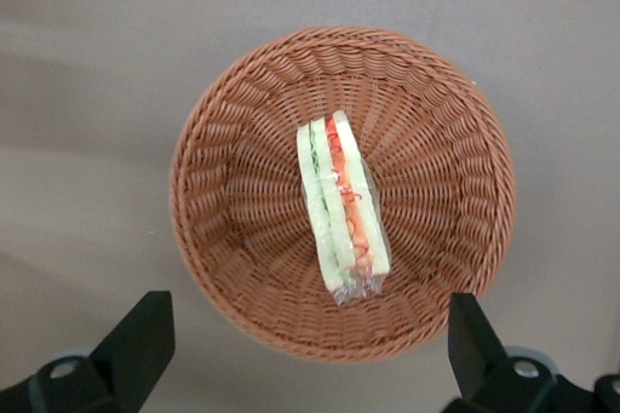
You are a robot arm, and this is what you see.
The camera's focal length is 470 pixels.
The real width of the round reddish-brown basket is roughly 29.0 centimeters.
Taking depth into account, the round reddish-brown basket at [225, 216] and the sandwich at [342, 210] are 14.4 centimeters apart.
